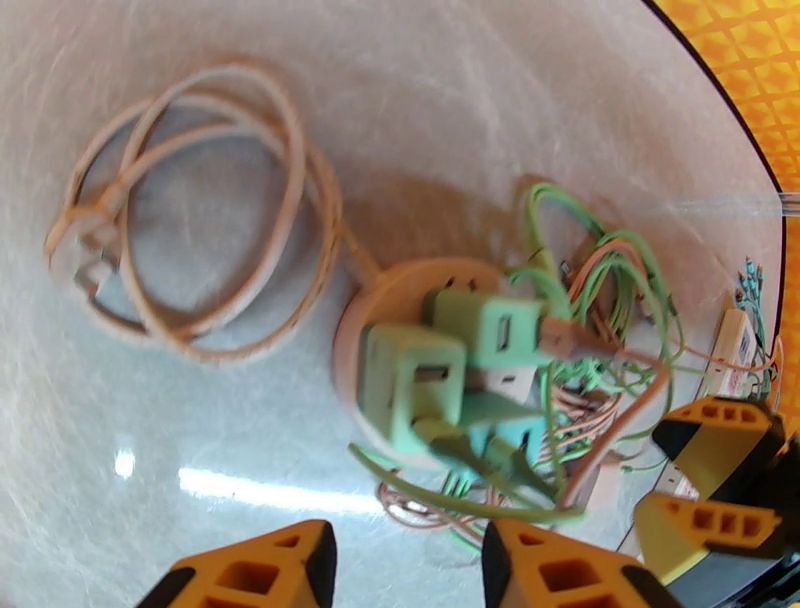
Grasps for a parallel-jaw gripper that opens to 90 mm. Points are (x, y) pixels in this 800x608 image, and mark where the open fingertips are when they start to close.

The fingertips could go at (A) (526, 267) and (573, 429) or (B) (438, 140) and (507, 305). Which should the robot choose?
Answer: A

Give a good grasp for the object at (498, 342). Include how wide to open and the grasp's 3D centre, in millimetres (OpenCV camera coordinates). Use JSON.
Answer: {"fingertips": [[507, 264], [567, 452]], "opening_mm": 88, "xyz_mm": [54, 18, 155]}

